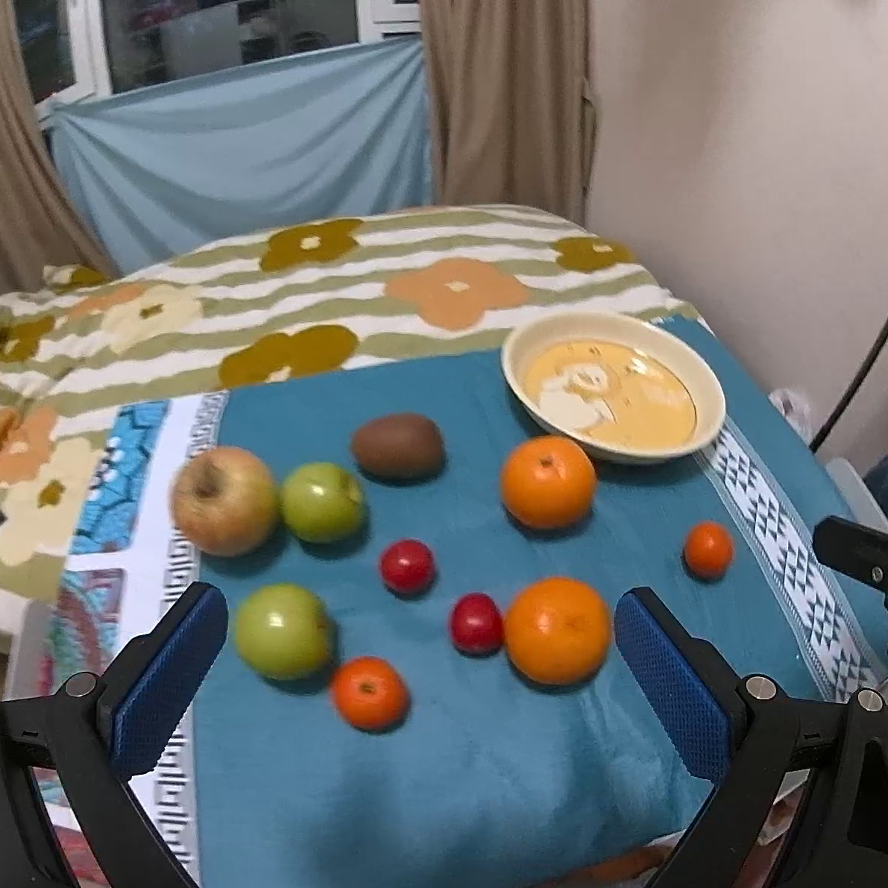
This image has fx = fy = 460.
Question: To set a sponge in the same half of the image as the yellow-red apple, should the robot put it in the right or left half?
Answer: Left.

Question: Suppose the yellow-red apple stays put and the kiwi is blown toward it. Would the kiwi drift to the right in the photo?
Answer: No.

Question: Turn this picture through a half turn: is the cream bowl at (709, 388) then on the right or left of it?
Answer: Left.

